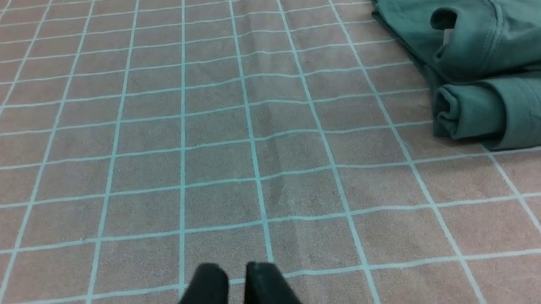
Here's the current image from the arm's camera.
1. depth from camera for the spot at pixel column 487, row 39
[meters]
0.360 meters
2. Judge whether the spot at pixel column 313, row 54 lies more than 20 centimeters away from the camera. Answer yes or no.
Yes
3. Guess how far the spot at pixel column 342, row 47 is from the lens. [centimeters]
47.2 centimeters
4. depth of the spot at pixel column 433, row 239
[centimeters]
30.4 centimeters
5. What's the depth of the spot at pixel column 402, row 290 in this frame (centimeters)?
27.8 centimeters
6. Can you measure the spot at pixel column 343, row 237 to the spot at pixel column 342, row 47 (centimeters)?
21.5 centimeters
